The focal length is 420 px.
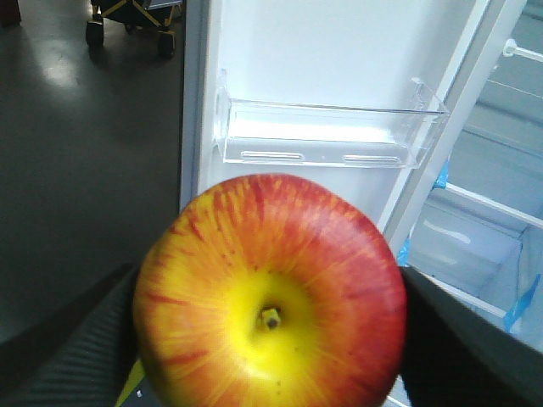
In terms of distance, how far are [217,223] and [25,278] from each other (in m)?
1.745

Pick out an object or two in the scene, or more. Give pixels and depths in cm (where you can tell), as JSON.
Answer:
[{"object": "apple", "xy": [271, 292], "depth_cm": 9.8}, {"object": "open door", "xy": [288, 51], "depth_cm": 52.1}, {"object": "clear bin", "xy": [331, 136]}]

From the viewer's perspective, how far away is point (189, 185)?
607mm

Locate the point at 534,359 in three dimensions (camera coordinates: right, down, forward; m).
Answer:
(0.047, 0.030, 0.075)

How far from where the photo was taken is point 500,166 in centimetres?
111.8

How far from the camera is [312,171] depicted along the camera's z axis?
0.658 meters

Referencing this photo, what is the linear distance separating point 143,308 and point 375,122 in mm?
548

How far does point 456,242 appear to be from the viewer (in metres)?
1.335

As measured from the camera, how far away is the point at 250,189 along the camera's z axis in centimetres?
10.3

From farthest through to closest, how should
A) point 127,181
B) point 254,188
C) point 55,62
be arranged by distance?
1. point 55,62
2. point 127,181
3. point 254,188

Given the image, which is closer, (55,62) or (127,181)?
(127,181)

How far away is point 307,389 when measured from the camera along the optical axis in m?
0.089

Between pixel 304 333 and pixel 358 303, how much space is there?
0.046 ft

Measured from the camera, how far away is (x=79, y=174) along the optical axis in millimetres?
2068

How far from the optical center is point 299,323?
0.097 metres

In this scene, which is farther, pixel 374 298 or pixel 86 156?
pixel 86 156

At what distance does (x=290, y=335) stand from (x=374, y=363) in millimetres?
19

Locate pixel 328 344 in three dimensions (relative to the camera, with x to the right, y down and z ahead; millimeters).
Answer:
(13, 34, 93)
